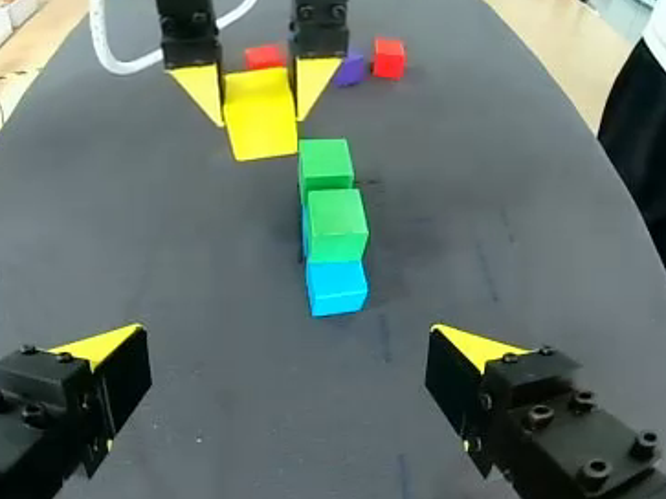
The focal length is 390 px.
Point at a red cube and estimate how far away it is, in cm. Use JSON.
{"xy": [389, 52], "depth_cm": 37.2}
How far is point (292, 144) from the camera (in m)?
0.185
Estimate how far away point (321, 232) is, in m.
0.200
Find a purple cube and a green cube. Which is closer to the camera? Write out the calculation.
Purple cube: pixel (353, 70), depth ≈ 36.7 cm
Green cube: pixel (336, 237), depth ≈ 20.1 cm
Depths: 20.1 < 36.7
Answer: green cube
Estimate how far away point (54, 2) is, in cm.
250.8
